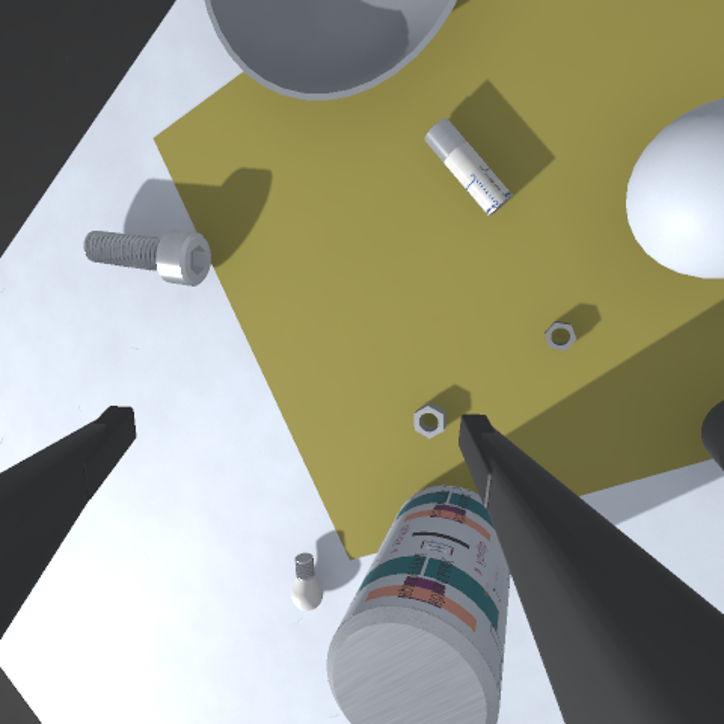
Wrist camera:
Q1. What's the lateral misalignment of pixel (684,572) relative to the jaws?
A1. 18.6 cm to the right.

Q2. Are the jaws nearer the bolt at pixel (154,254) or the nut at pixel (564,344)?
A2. The nut.

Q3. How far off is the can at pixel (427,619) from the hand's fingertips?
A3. 9.7 cm.

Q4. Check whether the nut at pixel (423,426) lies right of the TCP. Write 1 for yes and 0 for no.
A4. 1

